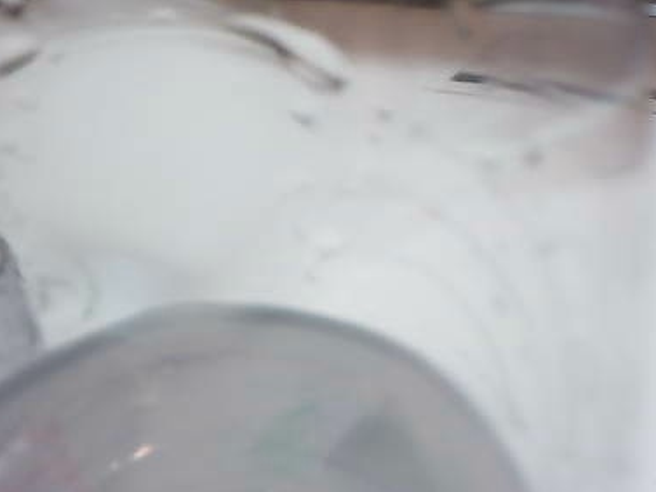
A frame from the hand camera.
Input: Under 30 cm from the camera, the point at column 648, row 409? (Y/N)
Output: Y.
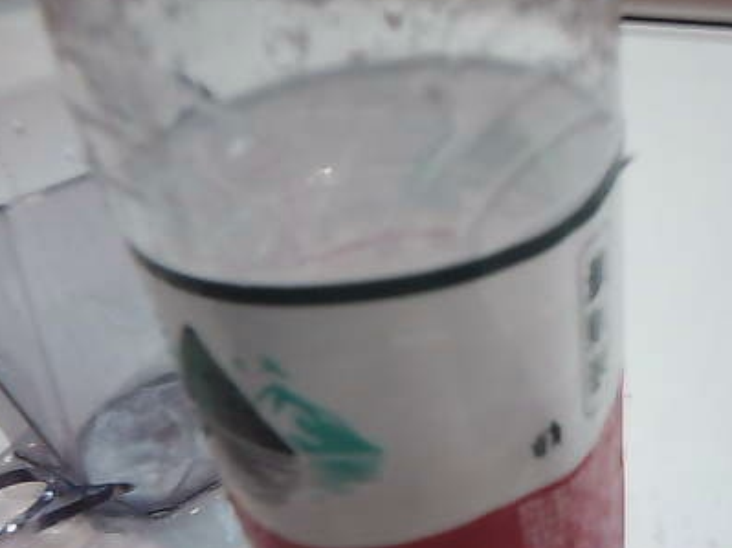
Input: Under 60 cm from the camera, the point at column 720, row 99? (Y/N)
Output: Y.
